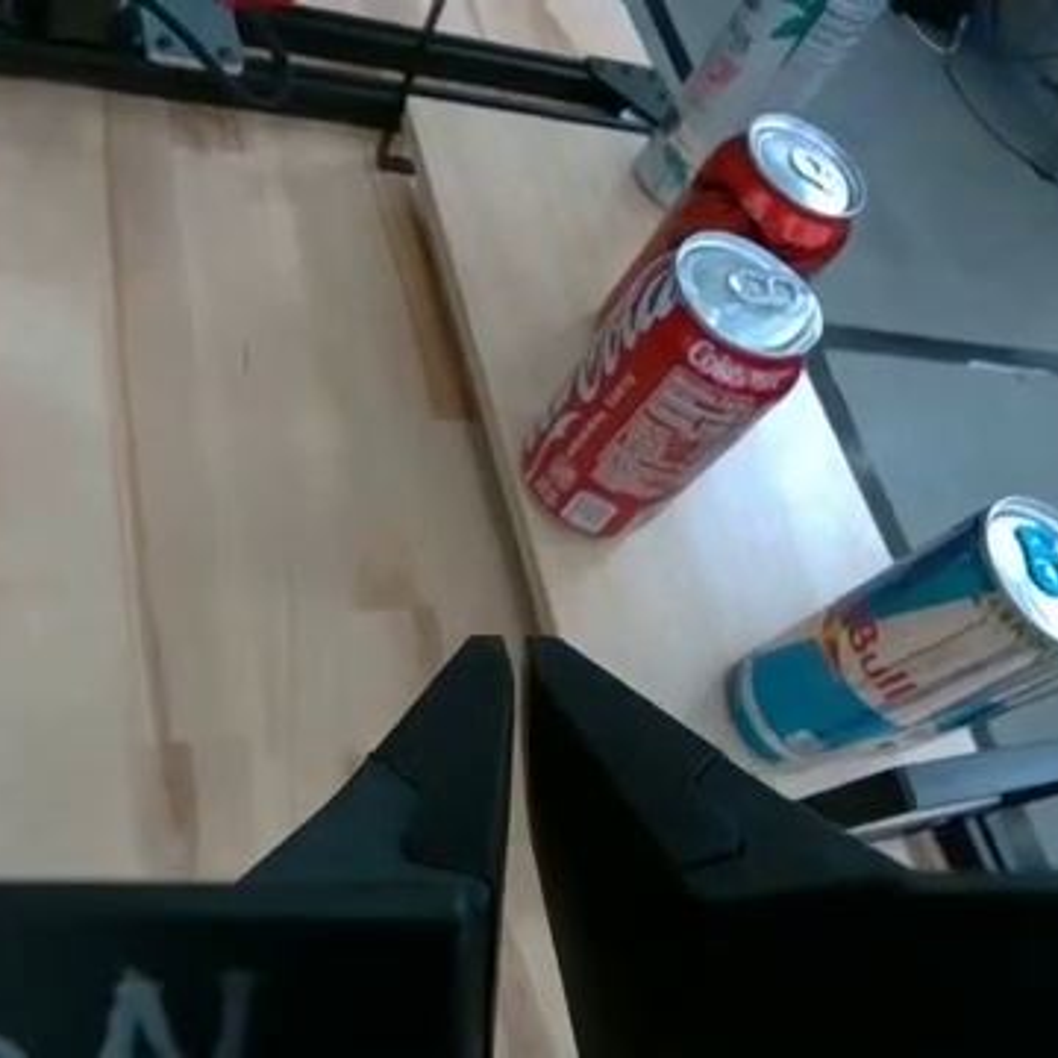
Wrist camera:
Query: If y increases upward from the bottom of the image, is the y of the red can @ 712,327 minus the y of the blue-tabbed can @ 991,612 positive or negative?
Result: positive
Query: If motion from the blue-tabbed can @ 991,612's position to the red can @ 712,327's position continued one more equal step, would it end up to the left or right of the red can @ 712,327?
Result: left
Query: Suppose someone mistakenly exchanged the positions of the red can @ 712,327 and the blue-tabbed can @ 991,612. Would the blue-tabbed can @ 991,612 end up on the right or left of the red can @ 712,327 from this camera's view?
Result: left
